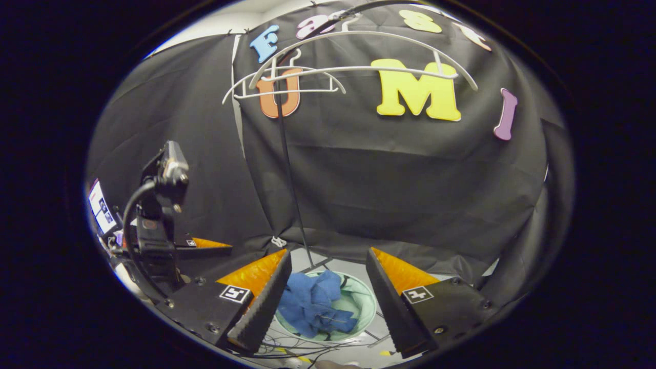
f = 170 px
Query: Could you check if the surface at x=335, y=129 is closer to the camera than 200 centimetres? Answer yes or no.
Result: Yes
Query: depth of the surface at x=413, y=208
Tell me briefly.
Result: The depth of the surface at x=413, y=208 is 71.4 centimetres.
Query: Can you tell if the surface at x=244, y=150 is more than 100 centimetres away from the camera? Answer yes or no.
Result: No
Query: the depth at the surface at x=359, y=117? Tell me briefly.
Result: The surface at x=359, y=117 is at a depth of 58.1 centimetres.
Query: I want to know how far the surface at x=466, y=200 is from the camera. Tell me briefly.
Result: The z-distance from the camera to the surface at x=466, y=200 is 58.2 centimetres.
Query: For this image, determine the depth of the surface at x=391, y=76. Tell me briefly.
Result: The depth of the surface at x=391, y=76 is 44.0 centimetres.
